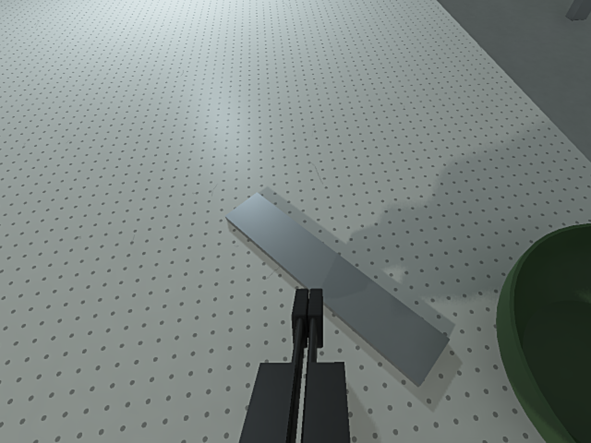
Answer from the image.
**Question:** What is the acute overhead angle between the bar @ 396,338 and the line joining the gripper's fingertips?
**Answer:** 42 degrees.

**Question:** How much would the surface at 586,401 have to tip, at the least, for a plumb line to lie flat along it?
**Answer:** 90 degrees.

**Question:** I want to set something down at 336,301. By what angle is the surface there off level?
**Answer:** 0 degrees.

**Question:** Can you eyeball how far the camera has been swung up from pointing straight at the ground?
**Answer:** 37 degrees.

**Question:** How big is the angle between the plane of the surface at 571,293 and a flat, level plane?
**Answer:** 35 degrees.

